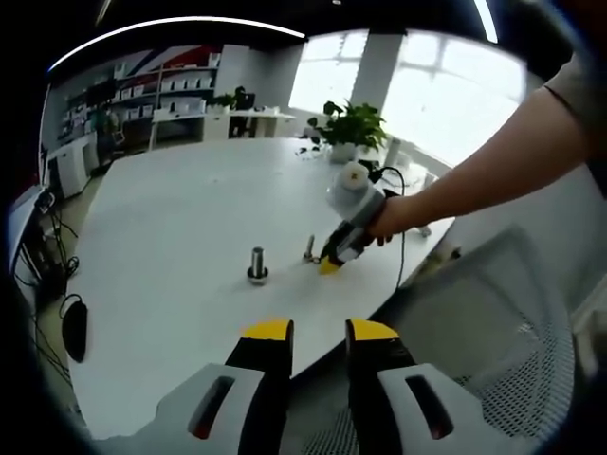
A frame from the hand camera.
### Okay, the short stud located at (x=309, y=251) versus the point at (x=327, y=71): which one's closer to the camera?
short stud located at (x=309, y=251)

### distance from camera to the point at (x=146, y=260) in centimetres? Round it. Leave out the unit.
28

### In this picture, how far from the camera is the thick stud located at (x=257, y=265) in centimetres? Round it. Leave out the unit.
30

### Depth comparison between the point at (x=372, y=304) and the potted plant located at (x=353, y=123): which is farther?
potted plant located at (x=353, y=123)

